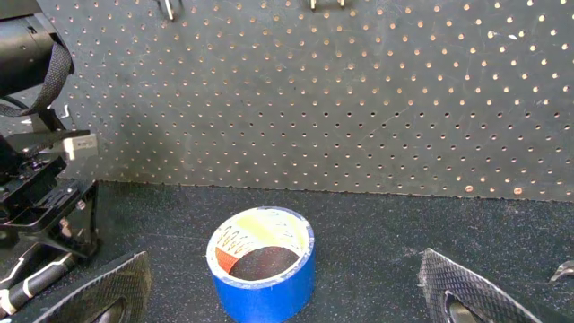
What is the distance between the point at [377, 152] and the point at [204, 206], measured point to point?
[1] 141 mm [2] 555 mm [3] 222 mm [4] 351 mm
Answer:
[3]
What distance separates the point at [204, 206] from the camera?
[1] 372 mm [2] 177 mm
Answer:
[1]
How far into the scene is the point at [317, 120], counting from the camera?
[1] 733 mm [2] 342 mm
Answer:
[2]
depth from camera for the point at [277, 77]
[1] 166 mm [2] 329 mm [3] 84 mm [4] 43 mm
Answer:
[2]
